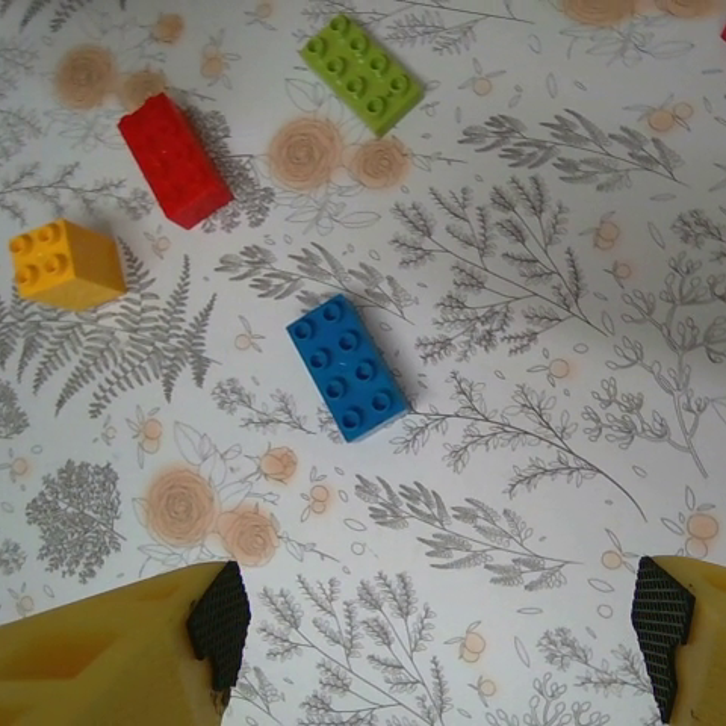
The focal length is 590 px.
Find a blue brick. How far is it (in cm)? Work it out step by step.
Pixel: (344, 362)
Endpoints: (315, 309), (379, 427)
Apparent span = √((379 - 315)² + (427 - 309)²) = 134 px
Actual span ≈ 6.4 cm
Distance = focal length · actual span / apparent span = 590 · 6.4 / 134 = 28.2 cm
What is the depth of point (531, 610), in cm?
26.8
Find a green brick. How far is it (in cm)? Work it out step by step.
Pixel: (350, 61)
Endpoints: (338, 96), (384, 50)
Apparent span = √((384 - 338)² + (96 - 50)²) = 65 px
Actual span ≈ 3.3 cm
Distance = focal length · actual span / apparent span = 590 · 3.3 / 65 = 30.0 cm
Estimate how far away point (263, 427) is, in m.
0.298
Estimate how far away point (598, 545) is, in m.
0.267
